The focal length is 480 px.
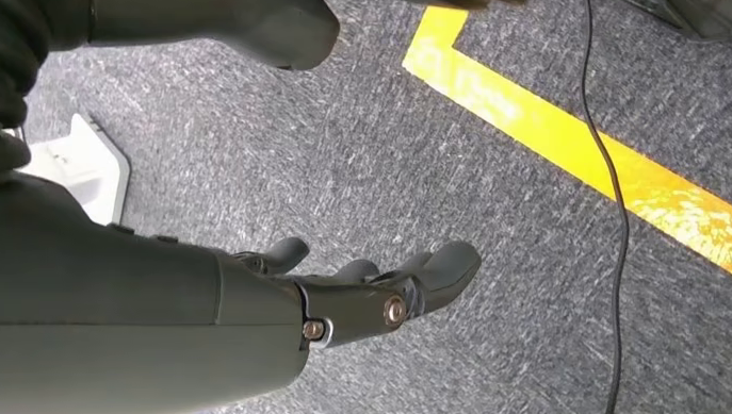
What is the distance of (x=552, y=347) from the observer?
17.69 inches

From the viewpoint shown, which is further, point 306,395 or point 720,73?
point 306,395

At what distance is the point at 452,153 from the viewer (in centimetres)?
46.5

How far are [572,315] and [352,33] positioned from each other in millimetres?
351

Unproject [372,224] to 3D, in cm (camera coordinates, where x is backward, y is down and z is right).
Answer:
(-53.1, 1.9, 0.7)

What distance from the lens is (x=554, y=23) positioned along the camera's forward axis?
39.4 cm

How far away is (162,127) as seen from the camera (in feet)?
2.308

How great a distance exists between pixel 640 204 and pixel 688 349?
0.122 m

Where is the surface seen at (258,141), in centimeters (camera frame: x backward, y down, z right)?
(-60.4, -8.5, -13.7)

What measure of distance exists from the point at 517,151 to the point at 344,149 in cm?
19.1

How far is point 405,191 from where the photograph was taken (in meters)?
0.502

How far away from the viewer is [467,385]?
20.01 inches

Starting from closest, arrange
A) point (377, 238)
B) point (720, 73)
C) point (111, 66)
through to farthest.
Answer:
1. point (720, 73)
2. point (377, 238)
3. point (111, 66)

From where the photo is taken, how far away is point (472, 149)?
0.454m

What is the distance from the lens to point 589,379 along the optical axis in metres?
0.437

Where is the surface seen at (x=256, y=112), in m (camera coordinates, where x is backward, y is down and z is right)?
(-0.597, -0.120, -0.139)

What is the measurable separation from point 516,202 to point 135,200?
60.8 centimetres

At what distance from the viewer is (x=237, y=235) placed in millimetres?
649

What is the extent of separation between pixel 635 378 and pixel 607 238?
0.405ft

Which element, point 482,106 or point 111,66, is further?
point 111,66

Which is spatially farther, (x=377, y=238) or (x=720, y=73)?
(x=377, y=238)

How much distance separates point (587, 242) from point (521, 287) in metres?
0.075

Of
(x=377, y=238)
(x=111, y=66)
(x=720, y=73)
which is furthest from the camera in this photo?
(x=111, y=66)
